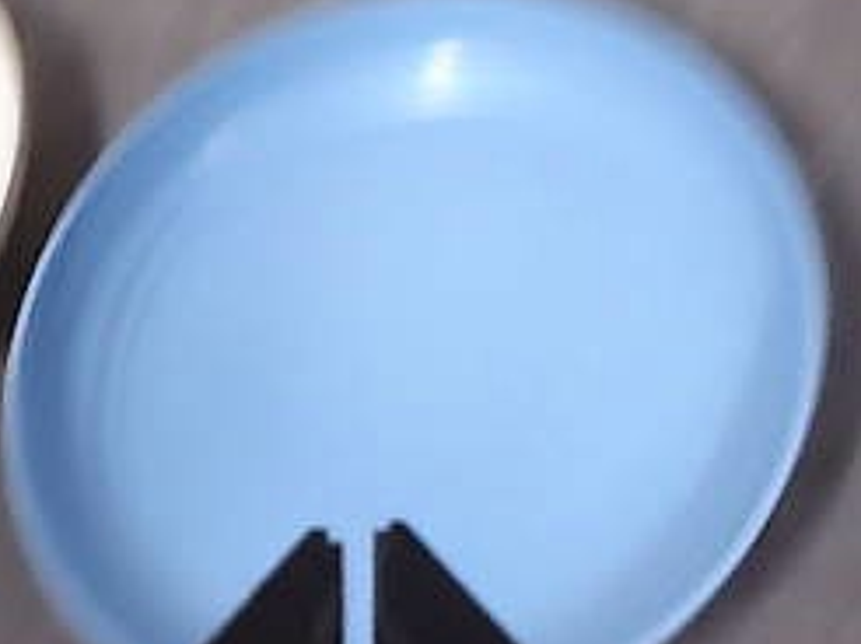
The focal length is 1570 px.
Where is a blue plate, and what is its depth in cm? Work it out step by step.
Location: (456, 260)
Edges: (9, 464), (822, 252)
Size in pixels = √((822 − 9)² + (464 − 252)²) = 840 px
Real size ≈ 19.9 cm
Depth = focal length × real size / size in pixels = 1570 × 19.9 / 840 = 37.2 cm
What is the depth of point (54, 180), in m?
0.464
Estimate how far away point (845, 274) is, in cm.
37.3
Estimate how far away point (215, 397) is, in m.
0.402
